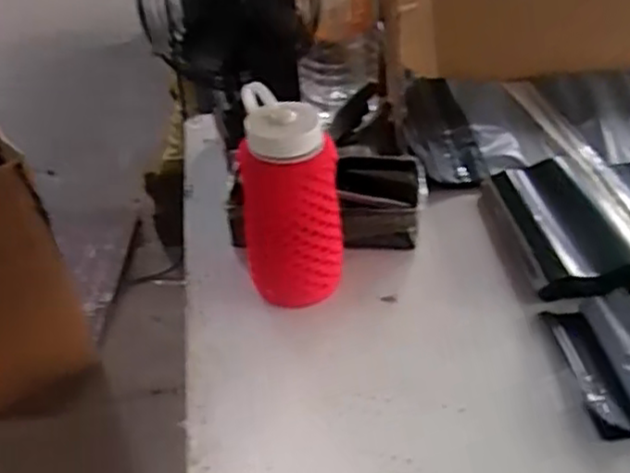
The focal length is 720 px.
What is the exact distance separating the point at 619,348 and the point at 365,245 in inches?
11.55

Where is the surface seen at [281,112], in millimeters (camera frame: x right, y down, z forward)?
(-31, -115, 666)

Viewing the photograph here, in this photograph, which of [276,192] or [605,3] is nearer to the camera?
[276,192]

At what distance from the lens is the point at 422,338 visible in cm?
72.5

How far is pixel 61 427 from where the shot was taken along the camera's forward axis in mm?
1802

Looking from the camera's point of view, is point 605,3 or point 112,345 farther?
point 112,345

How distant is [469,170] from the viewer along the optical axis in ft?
2.97

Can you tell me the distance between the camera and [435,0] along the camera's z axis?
96.2 centimetres

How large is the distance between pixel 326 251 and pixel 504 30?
1.636 ft

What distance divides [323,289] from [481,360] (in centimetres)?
17.7

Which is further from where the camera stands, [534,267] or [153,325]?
[153,325]

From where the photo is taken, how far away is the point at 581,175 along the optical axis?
2.797 feet

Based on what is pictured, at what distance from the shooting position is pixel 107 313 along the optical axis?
6.832 feet

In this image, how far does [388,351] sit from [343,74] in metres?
0.43

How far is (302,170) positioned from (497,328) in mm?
255

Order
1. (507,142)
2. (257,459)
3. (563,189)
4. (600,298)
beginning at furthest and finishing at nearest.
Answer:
(507,142)
(563,189)
(600,298)
(257,459)

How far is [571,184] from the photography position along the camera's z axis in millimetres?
836

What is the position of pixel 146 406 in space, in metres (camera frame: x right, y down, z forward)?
(-0.411, 0.416, 1.786)

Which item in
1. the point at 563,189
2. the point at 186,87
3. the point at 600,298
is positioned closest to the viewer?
the point at 600,298

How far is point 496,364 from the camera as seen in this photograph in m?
0.68

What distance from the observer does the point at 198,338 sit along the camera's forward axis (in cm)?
72.5

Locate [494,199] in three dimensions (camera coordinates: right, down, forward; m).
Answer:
(0.218, -0.045, 0.864)

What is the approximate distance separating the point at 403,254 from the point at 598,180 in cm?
25.9
